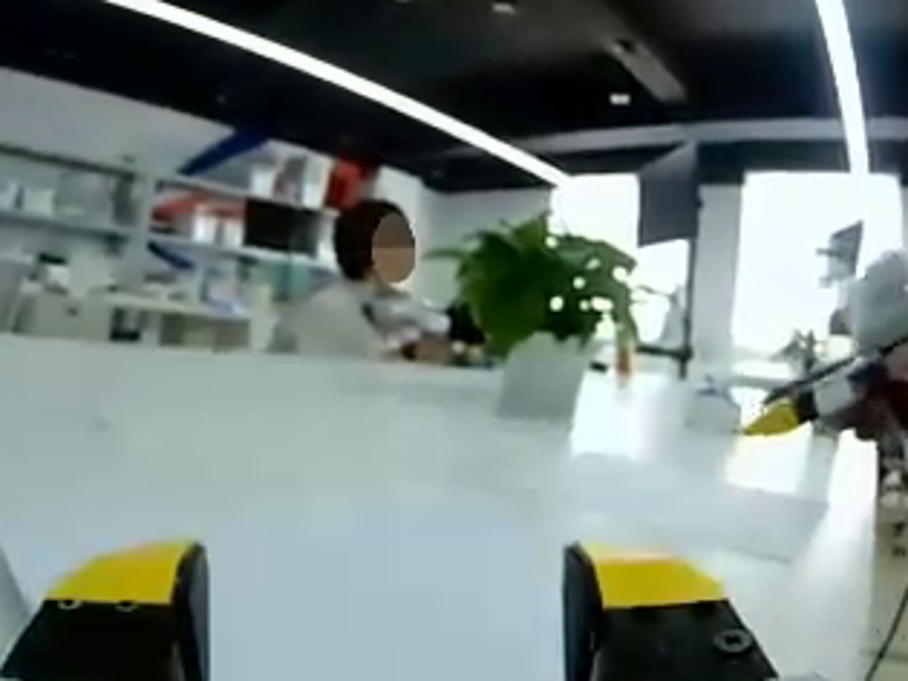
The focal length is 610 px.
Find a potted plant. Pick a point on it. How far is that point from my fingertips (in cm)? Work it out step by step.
Where the fingertips would meet: pixel (366, 530), depth ~ 12.4 cm
Potted plant: pixel (537, 290), depth ~ 93.3 cm
Ahead = object depth - fingertip depth = 93.3 - 12.4 = 80.9 cm
Right of the fingertips ~ 25.0 cm
Down from the fingertips ~ -5.8 cm
Total distance = sqrt(ahead**2 + right**2 + down**2) = sqrt(80.9**2 + 25.0**2 + (-5.8)**2) = 84.9 cm
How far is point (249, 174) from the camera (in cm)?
582.9
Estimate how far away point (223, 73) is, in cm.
506.8
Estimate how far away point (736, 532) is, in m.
0.388
